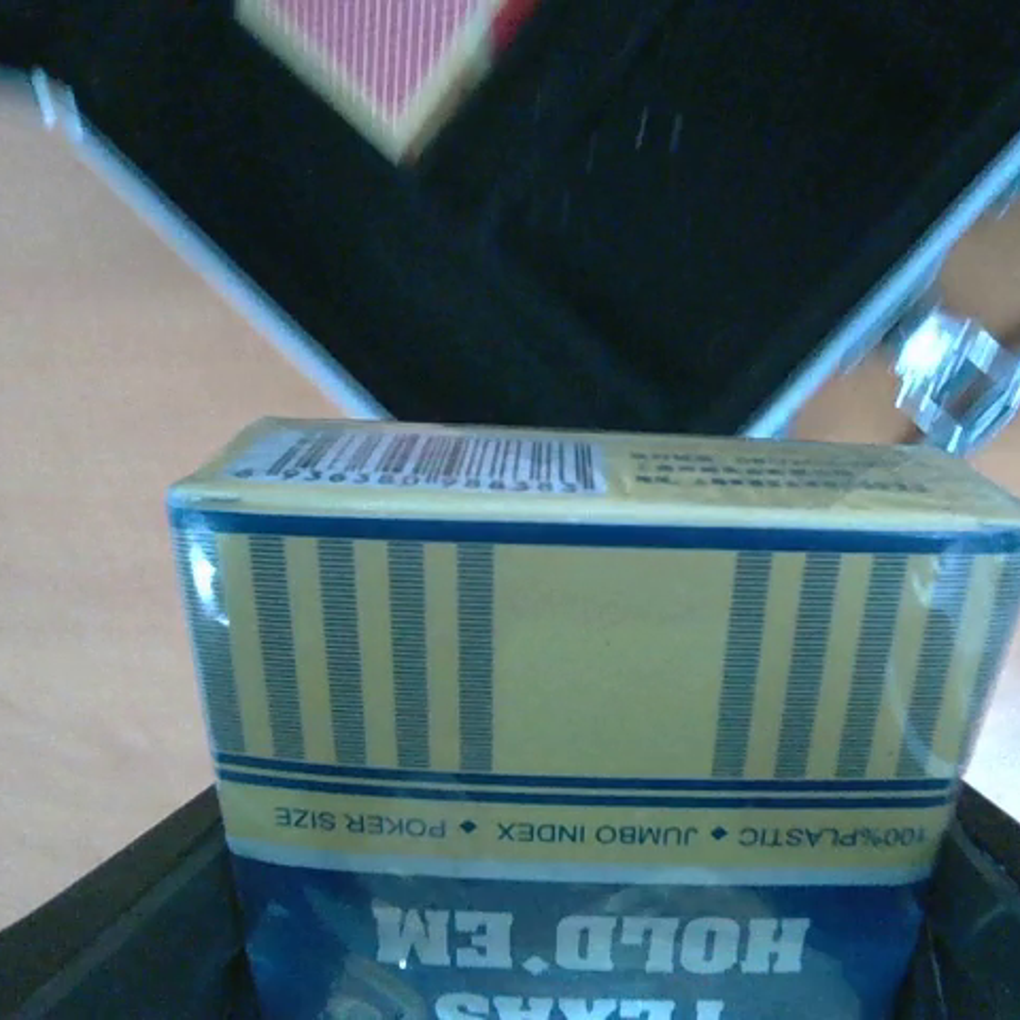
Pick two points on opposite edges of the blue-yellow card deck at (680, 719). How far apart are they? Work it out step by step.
Real size ≈ 6.5 cm
Edges: (205, 719), (980, 719)
Size in pixels = 980 − 205 = 775 px
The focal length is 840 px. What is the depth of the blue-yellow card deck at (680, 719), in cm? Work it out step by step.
Distance from the camera = focal length × real size ÷ size in pixels = 840 × 6.5 ÷ 775 = 7.0 cm
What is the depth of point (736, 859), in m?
0.073
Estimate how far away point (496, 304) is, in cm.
21.7
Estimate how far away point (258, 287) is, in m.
0.229
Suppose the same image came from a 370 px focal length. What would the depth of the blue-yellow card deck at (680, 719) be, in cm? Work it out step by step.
Distance from the camera = focal length × real size ÷ size in pixels = 370 × 6.5 ÷ 775 = 3.1 cm
